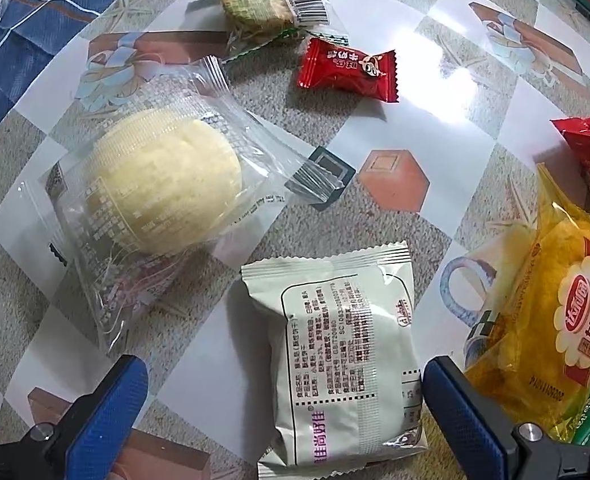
Checking: how far is the white packet located at (340, 359) from my camera right now? 0.109 meters
Give me the range from the camera to the spot at pixel (301, 305). 0.115 meters
For this image, determine the depth of the spot at pixel (520, 433). 0.063 meters
What's the front-to-back distance from the spot at pixel (404, 257) to the spot at pixel (134, 46), relative to the camera? 0.031 meters
As seen in the photo, which lies farther from the camera: the spot at pixel (341, 329) or the spot at pixel (446, 22)? The spot at pixel (446, 22)
Depth to the spot at pixel (402, 150), please. 0.147 meters
